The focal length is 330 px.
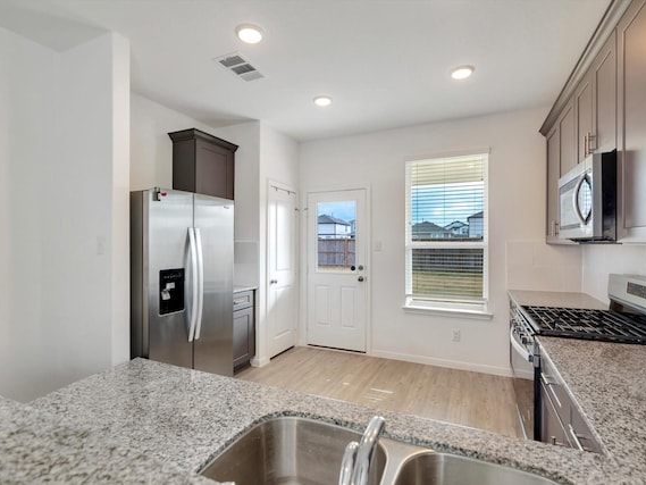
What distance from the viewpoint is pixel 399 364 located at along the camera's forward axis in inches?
147

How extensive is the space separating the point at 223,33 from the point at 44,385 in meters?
2.70

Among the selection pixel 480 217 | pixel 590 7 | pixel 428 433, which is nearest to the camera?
pixel 428 433

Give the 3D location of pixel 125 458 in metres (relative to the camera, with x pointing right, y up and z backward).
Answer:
(-0.29, -0.32, -0.49)

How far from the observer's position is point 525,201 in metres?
3.36

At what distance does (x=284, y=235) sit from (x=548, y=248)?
2.84 metres

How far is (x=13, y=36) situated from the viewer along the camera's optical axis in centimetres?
217

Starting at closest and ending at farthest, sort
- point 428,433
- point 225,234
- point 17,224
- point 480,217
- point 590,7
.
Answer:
1. point 428,433
2. point 590,7
3. point 17,224
4. point 225,234
5. point 480,217

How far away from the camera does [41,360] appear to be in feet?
7.61

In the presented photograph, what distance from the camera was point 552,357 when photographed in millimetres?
1476

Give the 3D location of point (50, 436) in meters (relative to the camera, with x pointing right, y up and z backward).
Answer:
(-0.44, -0.31, -0.54)

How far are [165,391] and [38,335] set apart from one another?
6.05ft

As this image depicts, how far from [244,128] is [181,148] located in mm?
761

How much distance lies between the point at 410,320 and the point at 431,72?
255cm

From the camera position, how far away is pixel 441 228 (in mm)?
3749

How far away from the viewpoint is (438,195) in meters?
3.76

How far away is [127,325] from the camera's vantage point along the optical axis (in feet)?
7.14

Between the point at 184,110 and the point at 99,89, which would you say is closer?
the point at 99,89

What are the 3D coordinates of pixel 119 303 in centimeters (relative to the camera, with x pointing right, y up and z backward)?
(-130, -39, -212)

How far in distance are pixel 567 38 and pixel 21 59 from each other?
362 centimetres

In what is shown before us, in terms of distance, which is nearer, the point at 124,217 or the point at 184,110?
the point at 124,217

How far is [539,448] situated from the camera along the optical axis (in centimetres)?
86
